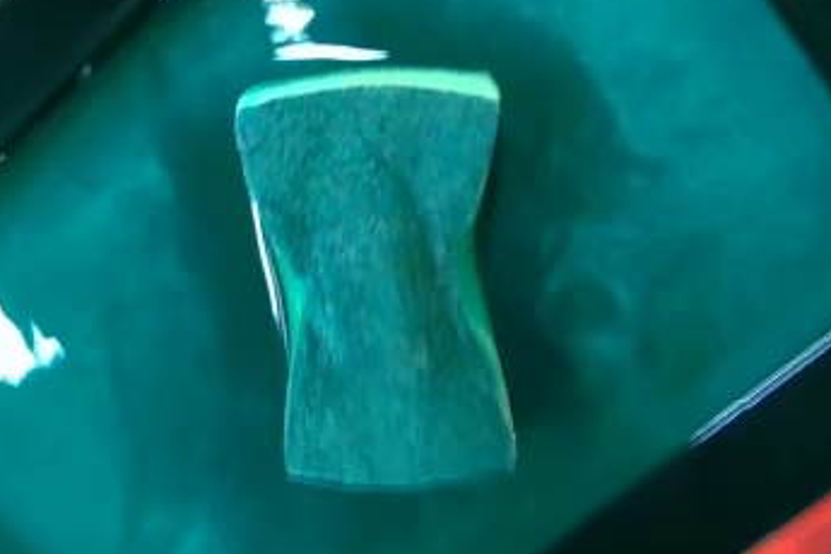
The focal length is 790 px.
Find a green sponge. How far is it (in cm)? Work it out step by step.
Pixel: (362, 143)
Endpoints: (365, 72), (385, 488)
Span in pixels = sqrt((385 - 365)^2 + (488 - 72)^2) = 416 px
True span ≈ 8.9 cm
Distance = focal length * true span / span in pixels = 790 * 8.9 / 416 = 16.9 cm
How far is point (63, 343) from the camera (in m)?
0.200
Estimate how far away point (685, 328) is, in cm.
19.8
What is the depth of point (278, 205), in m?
0.163
